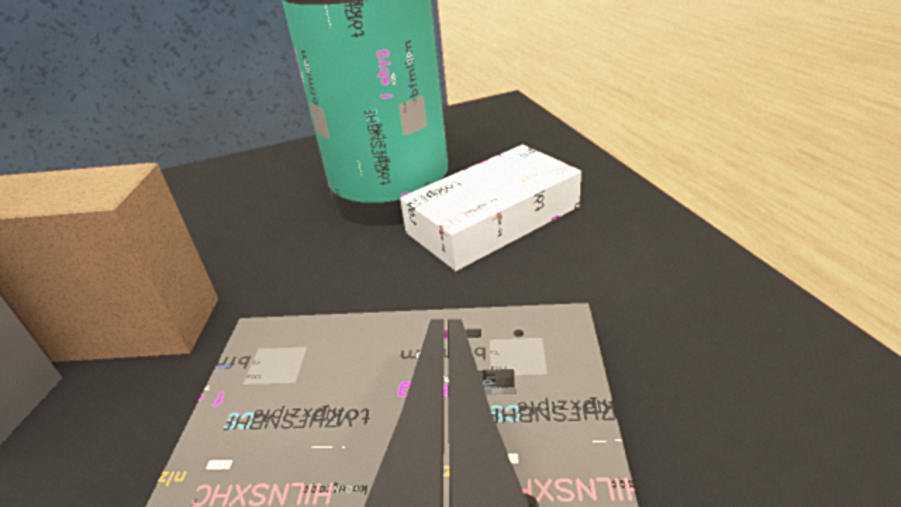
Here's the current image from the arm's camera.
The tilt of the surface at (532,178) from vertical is 90°.
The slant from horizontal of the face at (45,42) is 90°.
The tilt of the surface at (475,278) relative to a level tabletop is 0°.
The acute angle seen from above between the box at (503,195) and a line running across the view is 36°.
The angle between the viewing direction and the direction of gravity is 54°.
